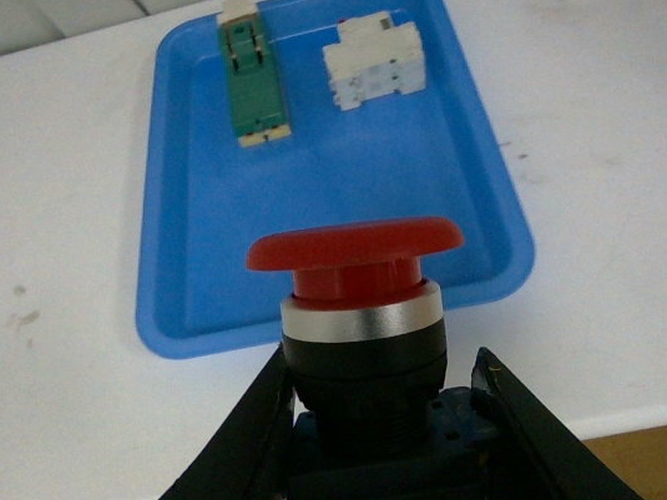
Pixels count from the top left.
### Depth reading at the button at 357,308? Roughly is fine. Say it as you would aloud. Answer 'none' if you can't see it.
eight centimetres

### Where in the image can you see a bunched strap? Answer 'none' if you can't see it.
none

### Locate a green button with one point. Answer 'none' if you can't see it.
none

